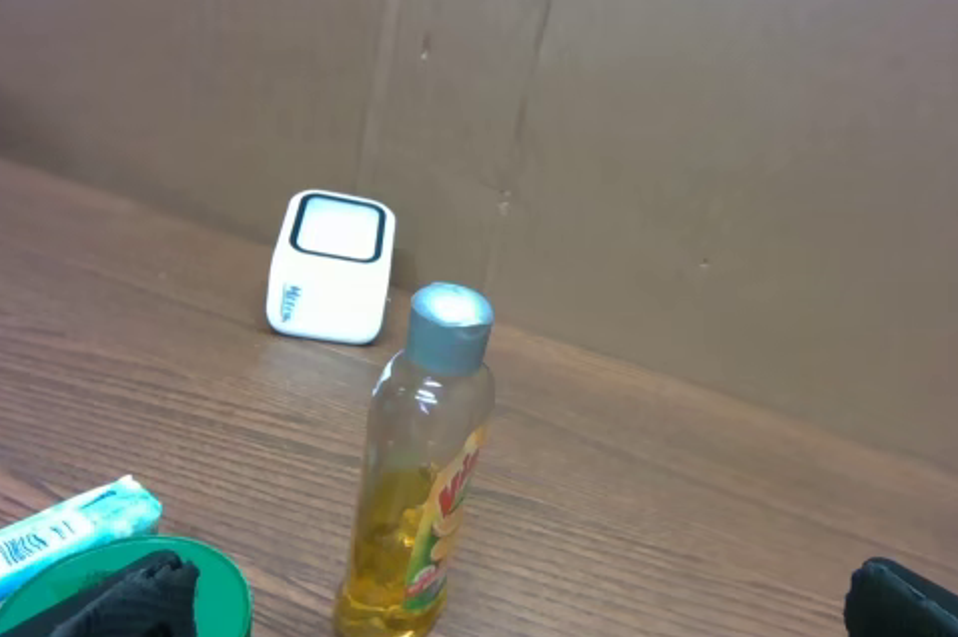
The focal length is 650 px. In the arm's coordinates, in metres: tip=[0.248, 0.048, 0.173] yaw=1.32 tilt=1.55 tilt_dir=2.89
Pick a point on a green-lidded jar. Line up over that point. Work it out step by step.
Green-lidded jar: pixel (225, 601)
Where the gripper would land: below the picture
Offset right in the picture ≈ -0.072 m
Offset up in the picture ≈ 0.070 m
Picture right, in the arm's axes = (cos(yaw), sin(yaw)) = (cos(1.32), sin(1.32)) = (0.248, 0.969)
Picture up, in the arm's axes = (-sin(yaw), cos(yaw)) = (-0.969, 0.248)
Move = offset right × picture right + offset up × picture up = -0.072 × (0.248, 0.969) + 0.070 × (-0.969, 0.248) = (-0.086, -0.052) m
Target = tip + move = (0.248, 0.048) + (-0.086, -0.052) = (0.162, -0.004) m
Length of the move = √((-0.086)² + (-0.052)²) = 0.100 m
Lined up before the move (within 0.02 m)? 0.100 ≥ 0.02, so no
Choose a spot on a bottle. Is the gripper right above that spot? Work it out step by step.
Bottle: pixel (433, 391)
Where the gripper would land: below the picture
Offset right in the picture ≈ -0.027 m
Offset up in the picture ≈ 0.138 m
Picture right, in the arm's axes = (cos(yaw), sin(yaw)) = (cos(1.32), sin(1.32)) = (0.248, 0.969)
Picture up, in the arm's axes = (-sin(yaw), cos(yaw)) = (-0.969, 0.248)
Move = offset right × picture right + offset up × picture up = -0.027 × (0.248, 0.969) + 0.138 × (-0.969, 0.248) = (-0.140, 0.008) m
Target = tip + move = (0.248, 0.048) + (-0.140, 0.008) = (0.108, 0.056) m
Length of the move = √((-0.140)² + 0.008²) = 0.140 m
Lined up (within 0.02 m)? 0.140 ≥ 0.02, so no
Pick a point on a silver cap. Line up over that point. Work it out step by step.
Silver cap: pixel (451, 313)
Where the gripper would land: below the picture
Offset right in the picture ≈ -0.027 m
Offset up in the picture ≈ 0.146 m
Picture right, in the arm's axes = (cos(yaw), sin(yaw)) = (cos(1.32), sin(1.32)) = (0.248, 0.969)
Picture up, in the arm's axes = (-sin(yaw), cos(yaw)) = (-0.969, 0.248)
Move = offset right × picture right + offset up × picture up = -0.027 × (0.248, 0.969) + 0.146 × (-0.969, 0.248) = (-0.148, 0.010) m
Target = tip + move = (0.248, 0.048) + (-0.148, 0.010) = (0.100, 0.058) m
Length of the move = √((-0.148)² + 0.010²) = 0.148 m
Lined up before the move (within 0.02 m)? 0.148 ≥ 0.02, so no
